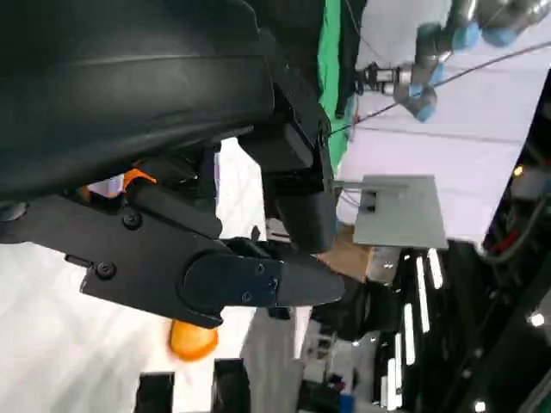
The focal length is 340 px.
Operator: how far between the bread at <194, 340> and point <468, 169>
A. 4.1 metres
B. 2.0 metres
C. 1.0 metres
D. 8.4 metres
Robot: B. 2.0 metres
Operator: Please report the distance between the lens and the bread at <194, 340>.
A. 0.6 metres
B. 0.4 metres
Robot: B. 0.4 metres
Operator: distance camera point <476, 233>
A. 2.1 metres
B. 1.5 metres
C. 1.0 metres
Robot: A. 2.1 metres
Operator: Has point <477, 202> got more than 1 metre of space between it and the camera?
A. No
B. Yes
Robot: B. Yes
